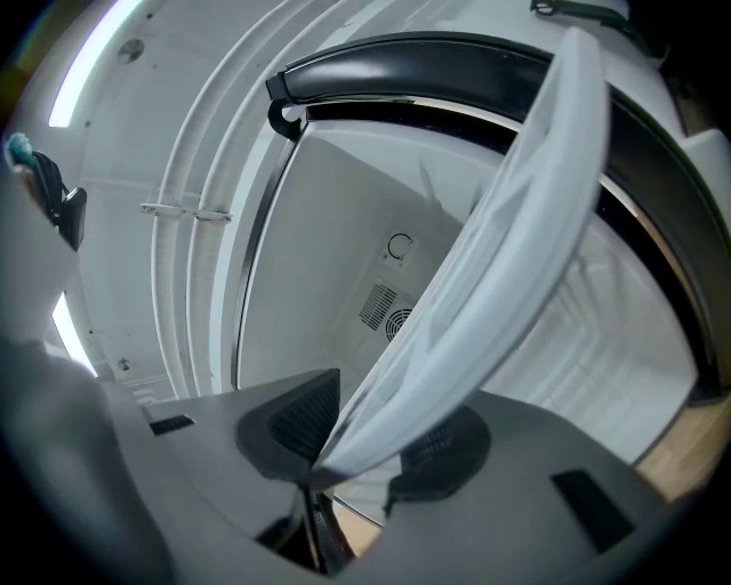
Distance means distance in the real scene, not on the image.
What's the straight distance from the spot at (x=434, y=195) over to the spot at (x=350, y=130)? Reply in plain English.
Roughly 3.4 inches.
What's the distance from my viewpoint to the spot at (x=350, y=130)? Reply in plain English.
3.8 inches from the camera.
Which is closer to where the photo was taken from, the spot at (x=386, y=256) or the spot at (x=324, y=335)? Reply in plain English.
The spot at (x=386, y=256), it seems.
The spot at (x=360, y=208) or the spot at (x=218, y=181), farther from camera? Reply in plain English.
I'd go with the spot at (x=218, y=181).
Need depth of the spot at (x=434, y=195) from the camera. Reply in plain English.
I'd say 5.4 inches.
How far away from the viewer does the spot at (x=278, y=281) sit? Reply in plain English.
The spot at (x=278, y=281) sits about 7.4 inches away.
how far is the spot at (x=386, y=256) from the spot at (x=360, y=208) in real life
Reply in plain English.
Just about 4.3 inches.
